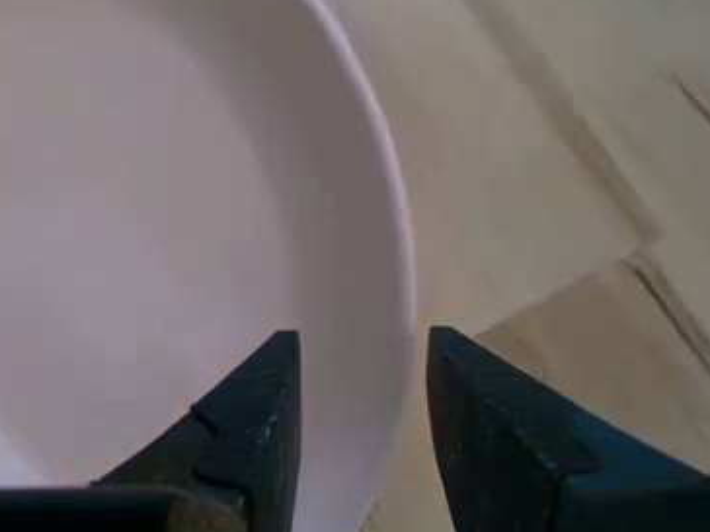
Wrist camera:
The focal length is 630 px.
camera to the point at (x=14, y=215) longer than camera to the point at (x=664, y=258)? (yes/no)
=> yes
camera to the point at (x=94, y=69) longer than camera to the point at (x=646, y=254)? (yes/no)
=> yes
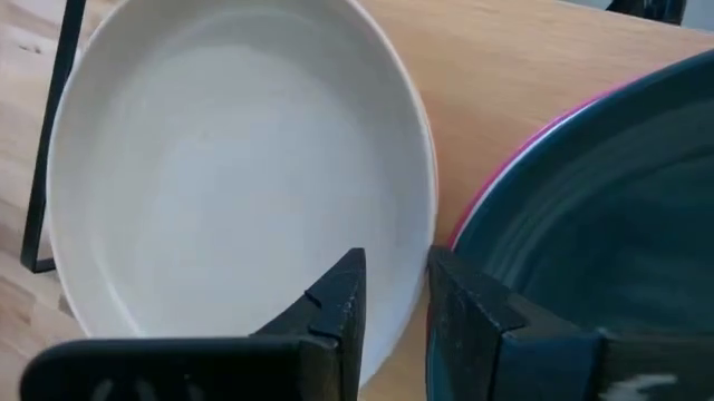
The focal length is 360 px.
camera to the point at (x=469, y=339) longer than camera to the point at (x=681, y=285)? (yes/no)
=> no
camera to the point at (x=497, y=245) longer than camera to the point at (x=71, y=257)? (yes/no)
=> no
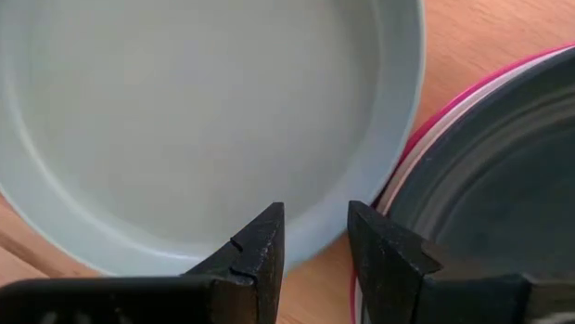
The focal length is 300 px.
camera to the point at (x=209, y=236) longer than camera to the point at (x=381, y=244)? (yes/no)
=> yes
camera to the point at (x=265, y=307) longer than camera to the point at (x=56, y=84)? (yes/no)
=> no
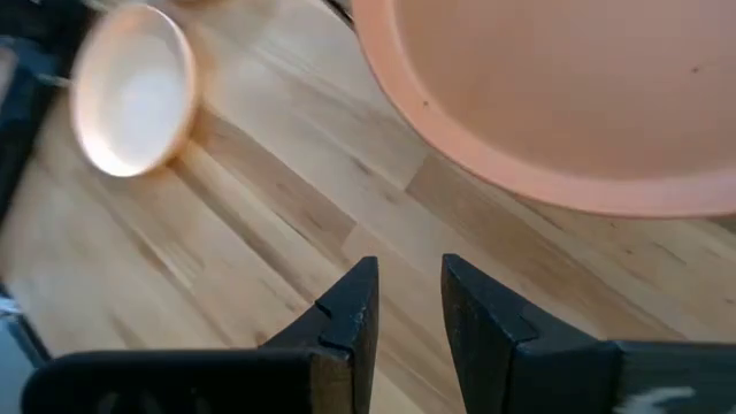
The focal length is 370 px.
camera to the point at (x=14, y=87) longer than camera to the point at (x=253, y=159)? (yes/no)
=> yes
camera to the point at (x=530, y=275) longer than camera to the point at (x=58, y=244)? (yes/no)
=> no
